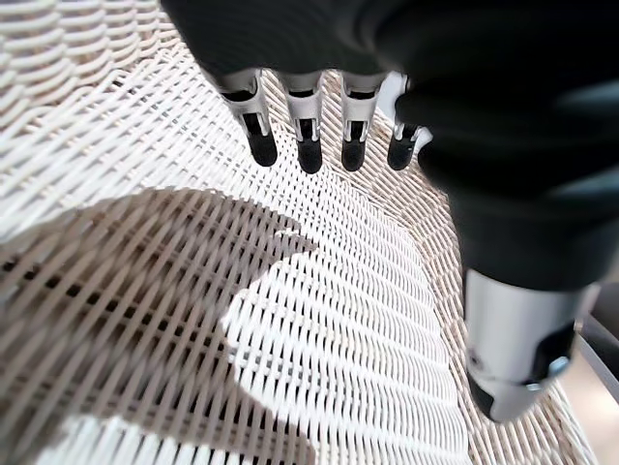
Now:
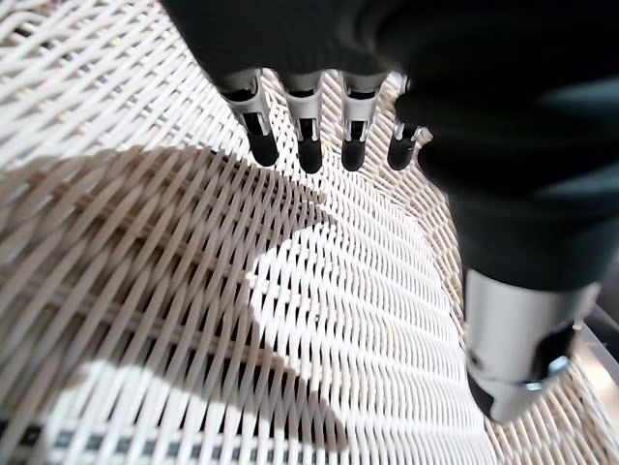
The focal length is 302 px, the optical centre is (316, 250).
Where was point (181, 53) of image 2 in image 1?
[217, 97]
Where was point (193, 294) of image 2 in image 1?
[221, 256]
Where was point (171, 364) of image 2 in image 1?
[205, 296]
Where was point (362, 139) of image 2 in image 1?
on the gripper
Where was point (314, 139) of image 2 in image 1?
on the gripper
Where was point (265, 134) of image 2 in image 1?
on the gripper
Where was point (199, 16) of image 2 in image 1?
on the gripper
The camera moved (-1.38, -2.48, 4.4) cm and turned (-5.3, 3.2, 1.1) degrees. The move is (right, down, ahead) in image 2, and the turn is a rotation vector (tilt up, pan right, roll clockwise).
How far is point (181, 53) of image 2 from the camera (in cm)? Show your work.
Same point in image 1: (217, 97)
Lens distortion: small
Without the rotation = (217, 97) rotated by (5.3, -3.2, -1.1) degrees = (189, 59)
Shift in x = 189 − 181 = 8 px, too small to triangulate
Depth by eye ≈ 16.0 cm
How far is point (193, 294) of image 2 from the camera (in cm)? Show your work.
Same point in image 1: (221, 256)
Lens distortion: small
Without the rotation = (221, 256) rotated by (5.3, -3.2, -1.1) degrees = (202, 230)
Shift in y = 230 − 294 = -64 px
Pixels from centre = 230 − 250 = -20 px
Depth = (focal length × move down − pixels from centre × move ahead) / shift = (302 × (-2.48) − (-20) × 4.4) / (-64) = (-748.96 − (-88)) / (-64) = -660.96 / (-64) = 10.3 cm
